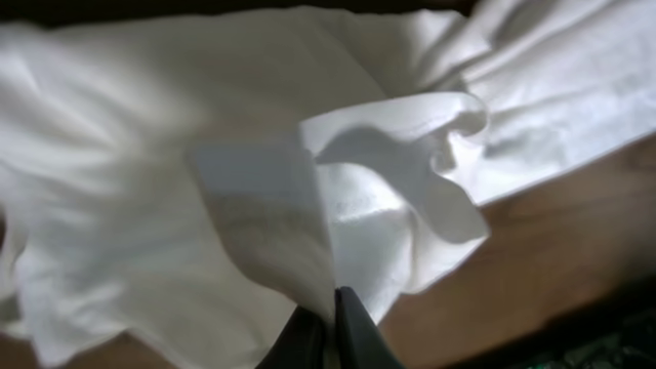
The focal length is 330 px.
Q1. How far is the surface at x=23, y=283 from me, looking through this camera (millimetres)? No need to be exact.
A1. Along the camera's viewing axis, the surface at x=23, y=283 is 179 mm out.

Q2. In this picture, how far from the camera is the surface at x=595, y=26 (millimetres)? No need to be exact.
A2. The distance from the camera to the surface at x=595, y=26 is 207 mm.

Q3. How far do you reckon the surface at x=23, y=283 is from the surface at x=580, y=151 (millimetres)? No need to be exact.
A3. The actual distance between the surface at x=23, y=283 and the surface at x=580, y=151 is close to 385 mm.

Q4. Need to know how much deeper the surface at x=486, y=337 is than the surface at x=91, y=296. Use millimetres. No need to be exact.
A4. The distance from the camera to the surface at x=486, y=337 minus the distance to the surface at x=91, y=296 comes out to 130 mm.

Q5. Can you tell if the surface at x=366, y=91 is more than 120 mm away from the camera?
A5. yes

